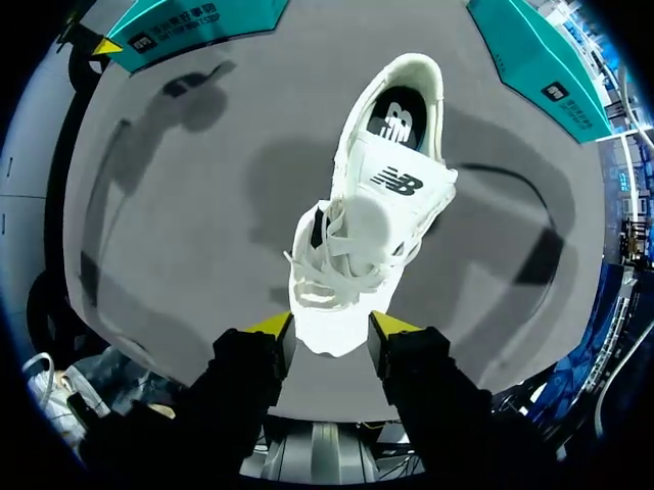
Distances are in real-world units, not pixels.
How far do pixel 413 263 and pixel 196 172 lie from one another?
29.6cm

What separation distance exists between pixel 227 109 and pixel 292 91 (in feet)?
0.299

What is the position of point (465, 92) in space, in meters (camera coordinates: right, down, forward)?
(0.205, -0.219, 0.231)

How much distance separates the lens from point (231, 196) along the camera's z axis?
0.777ft

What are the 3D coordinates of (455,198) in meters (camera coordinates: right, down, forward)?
(0.156, -0.046, 0.240)

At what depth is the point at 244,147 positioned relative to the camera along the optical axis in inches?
9.22

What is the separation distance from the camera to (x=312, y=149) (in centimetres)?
23.6

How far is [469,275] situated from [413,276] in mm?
87

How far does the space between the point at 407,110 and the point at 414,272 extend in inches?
7.15

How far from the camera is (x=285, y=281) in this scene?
9.53 inches

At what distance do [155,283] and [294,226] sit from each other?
0.776 ft

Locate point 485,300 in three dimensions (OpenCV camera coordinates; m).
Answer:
(0.225, 0.095, 0.247)

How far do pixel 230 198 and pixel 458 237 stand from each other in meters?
0.285

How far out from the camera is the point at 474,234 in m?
0.242

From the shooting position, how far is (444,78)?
0.230m

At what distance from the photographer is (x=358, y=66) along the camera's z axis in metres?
0.229

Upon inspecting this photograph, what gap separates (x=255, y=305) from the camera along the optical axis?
0.243 meters

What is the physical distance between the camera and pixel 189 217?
237 mm
